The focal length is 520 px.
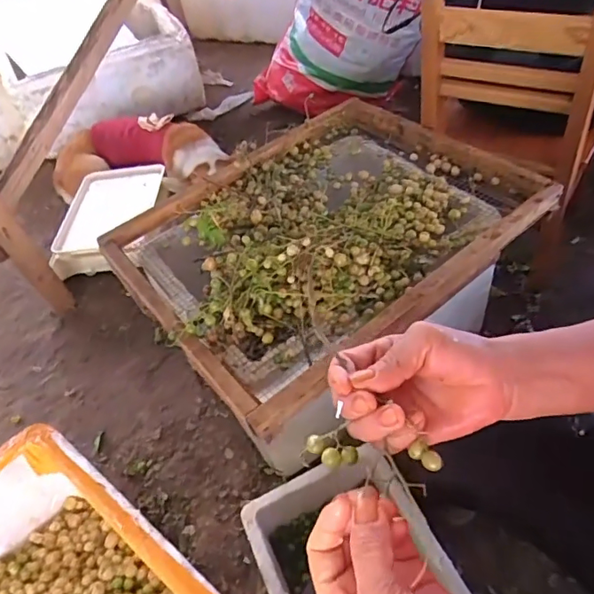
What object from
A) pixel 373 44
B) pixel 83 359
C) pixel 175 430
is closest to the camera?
pixel 175 430

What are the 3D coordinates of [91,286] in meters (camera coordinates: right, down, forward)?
(-0.499, -0.025, 1.256)

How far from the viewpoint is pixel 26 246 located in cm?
105.0

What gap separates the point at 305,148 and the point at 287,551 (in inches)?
27.07

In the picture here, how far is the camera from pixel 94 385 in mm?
1056

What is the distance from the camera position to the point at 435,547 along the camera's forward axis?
63.5 cm

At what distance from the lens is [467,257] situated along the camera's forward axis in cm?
70.4

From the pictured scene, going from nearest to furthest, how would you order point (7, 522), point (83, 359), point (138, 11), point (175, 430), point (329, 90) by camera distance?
point (7, 522), point (175, 430), point (83, 359), point (329, 90), point (138, 11)

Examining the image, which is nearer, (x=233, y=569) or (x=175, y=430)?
(x=233, y=569)

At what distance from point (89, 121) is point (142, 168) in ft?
1.213

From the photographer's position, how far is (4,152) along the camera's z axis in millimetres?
1588

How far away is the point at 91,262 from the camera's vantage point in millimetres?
1237

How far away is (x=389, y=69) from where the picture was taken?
4.745 feet

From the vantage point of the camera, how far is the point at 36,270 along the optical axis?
1.097 meters

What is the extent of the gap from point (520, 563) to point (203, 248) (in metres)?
0.668

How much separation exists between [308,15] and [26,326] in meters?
1.039

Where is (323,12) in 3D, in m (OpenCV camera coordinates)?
(0.067, -0.725, 1.317)

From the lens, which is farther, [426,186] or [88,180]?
[88,180]

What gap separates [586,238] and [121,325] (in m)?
1.035

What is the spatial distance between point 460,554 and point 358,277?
432 millimetres

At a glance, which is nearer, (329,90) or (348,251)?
(348,251)

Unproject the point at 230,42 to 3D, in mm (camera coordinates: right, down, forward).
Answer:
(-262, -1010, 2046)

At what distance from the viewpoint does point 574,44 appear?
0.710m
